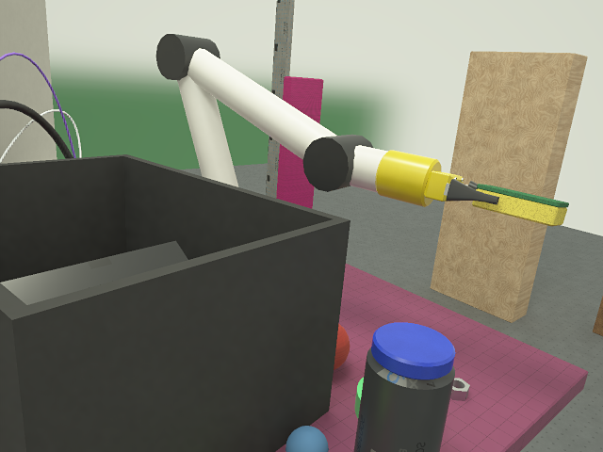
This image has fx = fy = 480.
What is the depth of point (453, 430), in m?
0.516
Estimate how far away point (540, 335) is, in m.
2.320
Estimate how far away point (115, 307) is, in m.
0.289
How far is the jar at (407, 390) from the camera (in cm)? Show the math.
Real span ≈ 6.8 cm
Endpoints: (362, 384), (449, 396)
Span in the image = √((449 − 362)² + (396 − 384)²) = 88 px
Distance = focal length × real span / span in the image = 480 × 6.8 / 88 = 37.1 cm
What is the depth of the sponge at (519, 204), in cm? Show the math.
Real span ≈ 2.8 cm
Endpoints: (517, 216), (523, 192)
Span in the image = √((523 − 517)² + (216 − 192)²) = 25 px
Distance = focal length × real span / span in the image = 480 × 2.8 / 25 = 53.8 cm
